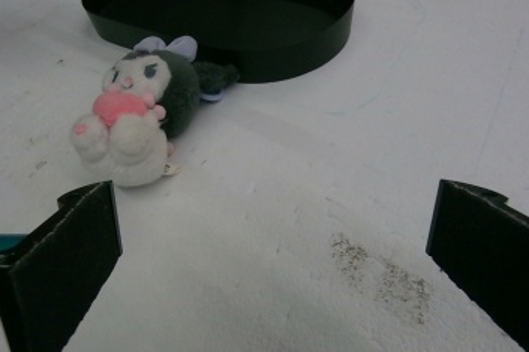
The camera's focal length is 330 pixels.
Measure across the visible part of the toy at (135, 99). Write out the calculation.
True size ≈ 6.4 cm
Opposite edges: (102, 78), (184, 131)
Size in pixels = √((184 - 102)² + (131 - 78)²) = 98 px
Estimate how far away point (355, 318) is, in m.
0.15
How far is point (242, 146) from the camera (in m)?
0.23
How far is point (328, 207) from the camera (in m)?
0.19
